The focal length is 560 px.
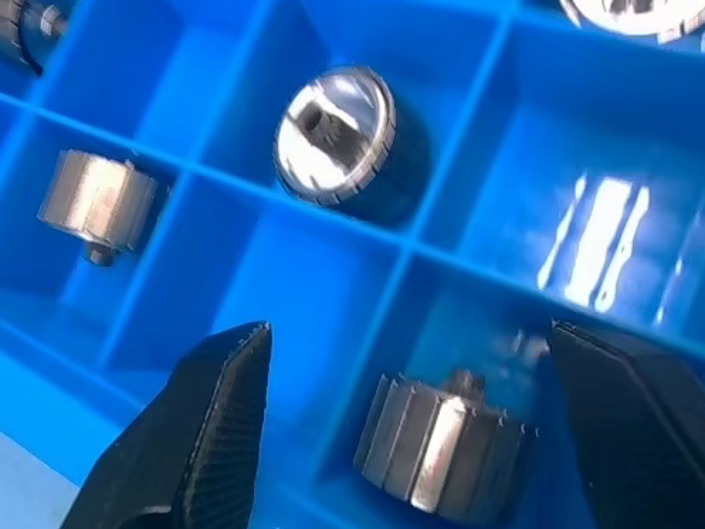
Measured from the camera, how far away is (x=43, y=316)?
5.74 inches

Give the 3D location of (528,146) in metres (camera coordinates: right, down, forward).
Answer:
(0.042, -0.028, 0.133)

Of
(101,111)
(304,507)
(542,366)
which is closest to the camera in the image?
(304,507)

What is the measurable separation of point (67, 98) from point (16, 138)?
17 mm

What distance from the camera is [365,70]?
5.04 inches

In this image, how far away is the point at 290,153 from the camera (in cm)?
13.2

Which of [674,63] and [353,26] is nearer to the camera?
[674,63]

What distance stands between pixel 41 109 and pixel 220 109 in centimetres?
5.4

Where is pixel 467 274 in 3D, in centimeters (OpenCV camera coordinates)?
(2.2, 0.2, 10.7)

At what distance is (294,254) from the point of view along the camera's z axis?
0.484 feet

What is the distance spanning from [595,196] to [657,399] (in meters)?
0.07

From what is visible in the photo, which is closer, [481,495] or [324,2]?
[481,495]

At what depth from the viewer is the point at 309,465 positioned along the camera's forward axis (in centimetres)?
10.7

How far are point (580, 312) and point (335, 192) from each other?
58 mm

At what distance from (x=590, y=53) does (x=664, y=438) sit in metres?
0.08

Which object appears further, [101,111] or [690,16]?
[101,111]

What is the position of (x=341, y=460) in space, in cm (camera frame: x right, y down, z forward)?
(-0.2, 4.0, 11.3)

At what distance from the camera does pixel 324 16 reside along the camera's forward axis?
13.9cm

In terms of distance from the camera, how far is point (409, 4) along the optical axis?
121 millimetres

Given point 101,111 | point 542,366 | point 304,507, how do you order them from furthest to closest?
1. point 101,111
2. point 542,366
3. point 304,507

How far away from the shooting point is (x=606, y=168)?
0.418 ft

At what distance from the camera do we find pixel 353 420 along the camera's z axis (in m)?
0.11

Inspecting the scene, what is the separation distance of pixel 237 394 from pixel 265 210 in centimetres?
6.7
